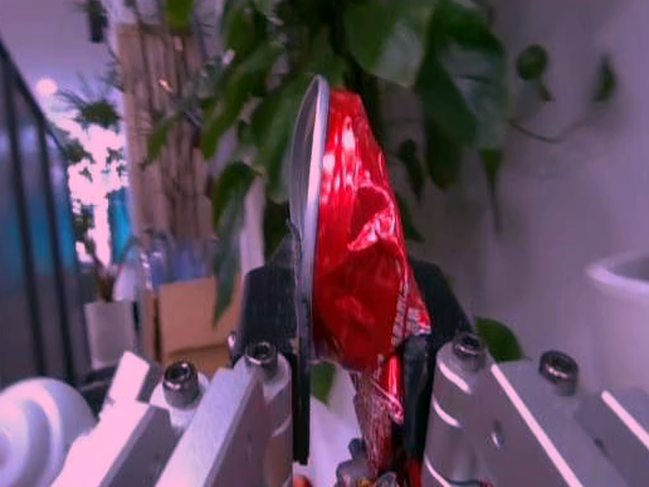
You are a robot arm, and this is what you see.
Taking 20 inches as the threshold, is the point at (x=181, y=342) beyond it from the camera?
Yes

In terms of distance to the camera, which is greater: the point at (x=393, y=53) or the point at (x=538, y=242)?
The point at (x=538, y=242)

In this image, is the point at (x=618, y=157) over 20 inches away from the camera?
Yes

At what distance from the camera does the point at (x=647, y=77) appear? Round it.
31 inches

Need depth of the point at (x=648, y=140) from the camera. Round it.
31 inches

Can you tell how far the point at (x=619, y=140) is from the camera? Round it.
33 inches

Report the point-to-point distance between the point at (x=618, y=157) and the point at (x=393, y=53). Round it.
20 inches

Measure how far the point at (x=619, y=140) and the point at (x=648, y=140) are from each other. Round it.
2 inches

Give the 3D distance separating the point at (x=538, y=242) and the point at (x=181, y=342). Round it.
41 inches

